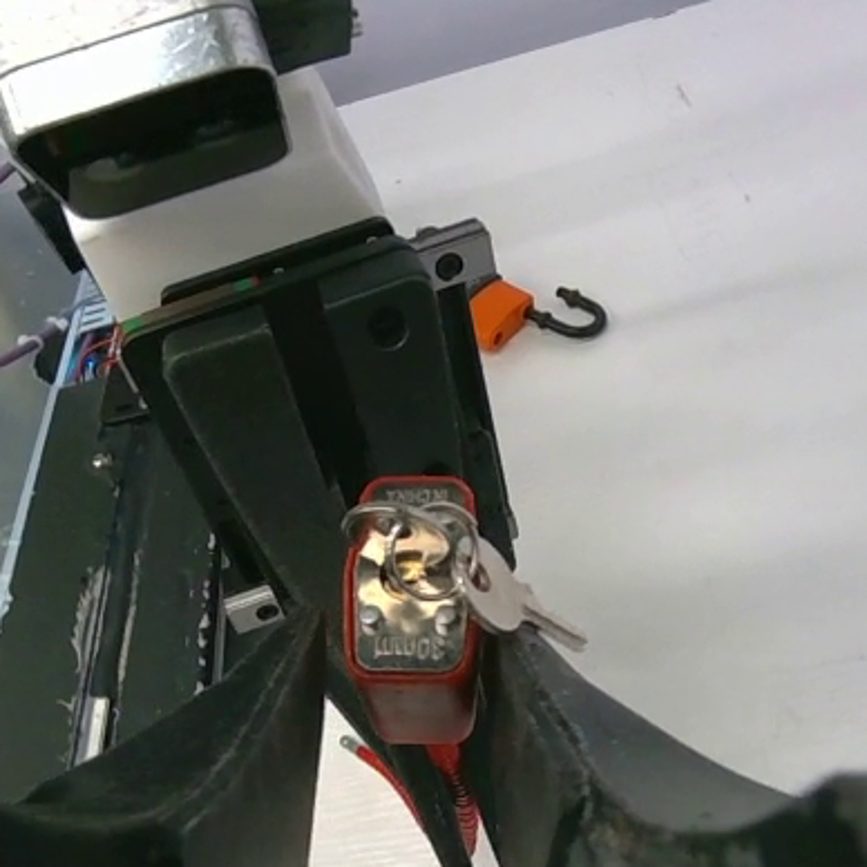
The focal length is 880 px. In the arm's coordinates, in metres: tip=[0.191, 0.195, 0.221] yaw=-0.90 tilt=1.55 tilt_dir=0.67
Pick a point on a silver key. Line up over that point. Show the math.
Silver key: pixel (503, 602)
Spot straight below the gripper: (406, 630)
Error right in the picture ≈ 0.019 m
Error up in the picture ≈ -0.010 m, ignoring height (the point only appears above the landing spot because of the viewpoint)
Picture right, in the arm's axes = (cos(yaw), sin(yaw)) = (cos(-0.90), sin(-0.90)) = (0.622, -0.783)
Picture up, in the arm's axes = (-sin(yaw), cos(yaw)) = (0.783, 0.622)
Move = error right × picture right + error up × picture up = 0.019 × (0.622, -0.783) + (-0.010) × (0.783, 0.622) = (0.004, -0.021) m
Goal = tip + move = (0.191, 0.195) + (0.004, -0.021) = (0.195, 0.174) m
Length of the move = √(0.004² + (-0.021)²) = 0.021 m
Already lined up (within 0.02 m)? 0.021 ≥ 0.02, so no
